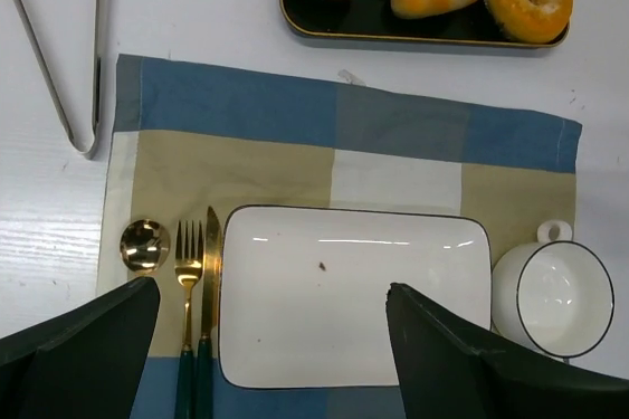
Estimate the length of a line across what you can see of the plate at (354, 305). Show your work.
Physical size ≈ 15.3 cm
Opposite edges: (351, 386), (358, 212)
Size in pixels = √((358 - 351)² + (386 - 212)²) = 174 px
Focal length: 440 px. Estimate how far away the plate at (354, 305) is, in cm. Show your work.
Distance from the camera = focal length × physical size / size in pixels = 440 × 15.3 / 174 = 38.7 cm
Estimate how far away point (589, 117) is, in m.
0.485
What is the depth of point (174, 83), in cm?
38.1
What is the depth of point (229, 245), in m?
0.367
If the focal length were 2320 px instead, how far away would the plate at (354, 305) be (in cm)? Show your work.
Distance from the camera = focal length × physical size / size in pixels = 2320 × 15.3 / 174 = 204.0 cm
